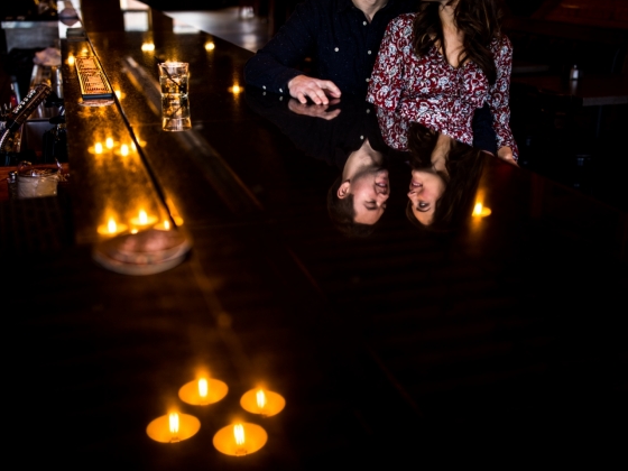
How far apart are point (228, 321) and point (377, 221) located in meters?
0.36

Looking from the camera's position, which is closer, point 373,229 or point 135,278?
point 135,278

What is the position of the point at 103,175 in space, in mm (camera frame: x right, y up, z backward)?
(-355, 101, -1158)

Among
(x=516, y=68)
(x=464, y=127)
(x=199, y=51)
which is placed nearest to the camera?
(x=464, y=127)

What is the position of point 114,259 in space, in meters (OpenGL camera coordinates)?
(-0.24, -0.03, -0.82)

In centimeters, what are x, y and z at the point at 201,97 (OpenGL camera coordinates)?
(-32, 40, -197)

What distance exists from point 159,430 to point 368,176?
0.74 m

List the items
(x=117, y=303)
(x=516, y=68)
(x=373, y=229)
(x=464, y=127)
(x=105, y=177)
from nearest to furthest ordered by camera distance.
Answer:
1. (x=117, y=303)
2. (x=373, y=229)
3. (x=105, y=177)
4. (x=464, y=127)
5. (x=516, y=68)

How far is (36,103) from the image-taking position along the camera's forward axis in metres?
2.09

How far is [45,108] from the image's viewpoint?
3183mm

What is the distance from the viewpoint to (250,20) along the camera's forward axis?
49.9ft

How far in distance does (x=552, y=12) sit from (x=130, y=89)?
5896 mm

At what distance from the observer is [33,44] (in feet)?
19.6

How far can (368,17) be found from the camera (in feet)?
8.63

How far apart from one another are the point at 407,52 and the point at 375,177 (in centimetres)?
134

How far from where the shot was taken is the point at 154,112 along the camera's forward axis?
1706 mm

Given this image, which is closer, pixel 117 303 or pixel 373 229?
pixel 117 303

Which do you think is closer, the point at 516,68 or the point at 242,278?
the point at 242,278

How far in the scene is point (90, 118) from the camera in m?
1.61

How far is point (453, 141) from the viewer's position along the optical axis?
4.76 ft

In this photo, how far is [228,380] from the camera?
0.60 meters

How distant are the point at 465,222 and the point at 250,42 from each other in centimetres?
1165

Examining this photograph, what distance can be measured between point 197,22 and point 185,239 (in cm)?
1517
